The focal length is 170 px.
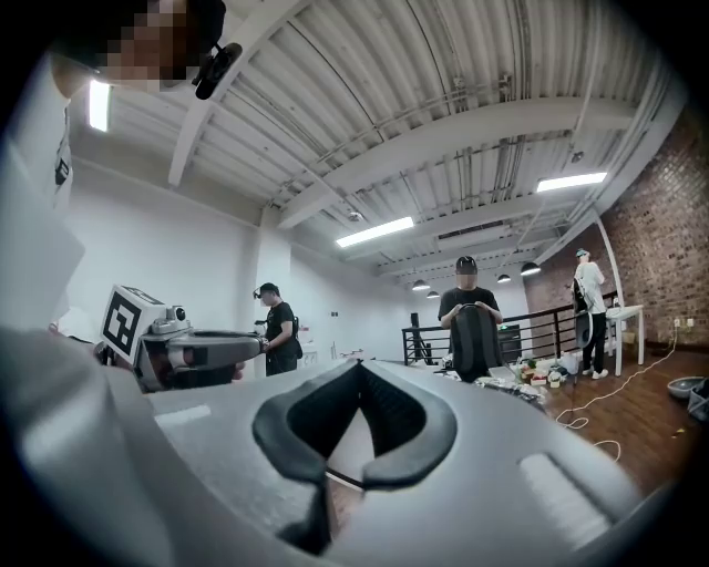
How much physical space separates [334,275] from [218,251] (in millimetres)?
2264

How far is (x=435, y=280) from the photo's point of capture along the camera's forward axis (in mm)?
5363

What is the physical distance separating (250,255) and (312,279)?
1234 mm

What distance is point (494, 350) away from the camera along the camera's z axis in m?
0.767

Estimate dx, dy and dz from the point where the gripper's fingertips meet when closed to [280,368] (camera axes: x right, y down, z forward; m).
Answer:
(-0.806, 0.877, 1.417)

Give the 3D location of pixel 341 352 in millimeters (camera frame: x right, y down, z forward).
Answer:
(-374, 1605, 3441)

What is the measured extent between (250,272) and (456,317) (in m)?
2.479

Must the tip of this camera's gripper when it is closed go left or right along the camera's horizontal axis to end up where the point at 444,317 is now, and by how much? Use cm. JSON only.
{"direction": "right", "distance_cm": 69.7}

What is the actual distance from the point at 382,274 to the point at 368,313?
1.404m

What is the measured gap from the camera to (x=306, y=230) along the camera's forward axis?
305.9 cm

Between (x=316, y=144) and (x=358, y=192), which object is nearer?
(x=316, y=144)

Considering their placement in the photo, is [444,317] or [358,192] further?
[358,192]

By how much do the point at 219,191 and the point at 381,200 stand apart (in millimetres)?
2400

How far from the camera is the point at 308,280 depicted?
3.062 m

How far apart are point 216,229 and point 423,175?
291.1 cm

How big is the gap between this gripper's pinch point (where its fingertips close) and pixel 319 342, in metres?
3.219

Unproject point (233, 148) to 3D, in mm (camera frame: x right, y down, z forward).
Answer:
(-1425, -1476, 1330)

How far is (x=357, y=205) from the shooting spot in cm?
253.2

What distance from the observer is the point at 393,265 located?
16.629 ft

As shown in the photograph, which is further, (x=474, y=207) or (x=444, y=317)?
(x=474, y=207)

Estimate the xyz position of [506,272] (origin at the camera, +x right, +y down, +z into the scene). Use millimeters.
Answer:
(4813, -197, 4390)

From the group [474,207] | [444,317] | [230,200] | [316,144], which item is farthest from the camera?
[474,207]

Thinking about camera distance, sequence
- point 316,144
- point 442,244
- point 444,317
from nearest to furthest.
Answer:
point 444,317
point 316,144
point 442,244

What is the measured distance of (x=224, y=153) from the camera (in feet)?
4.403

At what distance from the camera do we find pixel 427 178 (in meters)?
2.023

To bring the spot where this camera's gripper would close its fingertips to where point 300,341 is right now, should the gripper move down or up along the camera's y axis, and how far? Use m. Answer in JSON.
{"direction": "down", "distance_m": 0.932}

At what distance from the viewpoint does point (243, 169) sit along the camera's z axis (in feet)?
5.381
